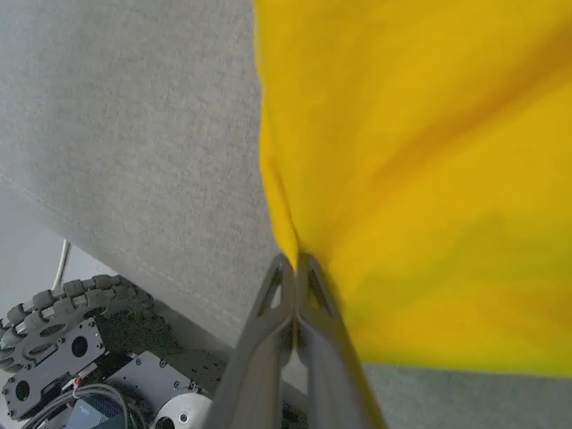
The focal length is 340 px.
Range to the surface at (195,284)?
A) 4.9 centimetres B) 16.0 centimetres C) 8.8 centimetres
B
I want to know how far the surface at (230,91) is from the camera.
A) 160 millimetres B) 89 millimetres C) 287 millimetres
A
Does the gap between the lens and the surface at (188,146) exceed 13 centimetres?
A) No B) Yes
B
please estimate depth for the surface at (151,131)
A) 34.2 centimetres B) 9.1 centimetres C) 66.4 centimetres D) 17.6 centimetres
D
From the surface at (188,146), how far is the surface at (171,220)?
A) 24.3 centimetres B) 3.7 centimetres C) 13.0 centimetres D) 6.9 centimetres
B
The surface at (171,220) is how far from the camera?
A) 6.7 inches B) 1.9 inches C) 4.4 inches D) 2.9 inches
A
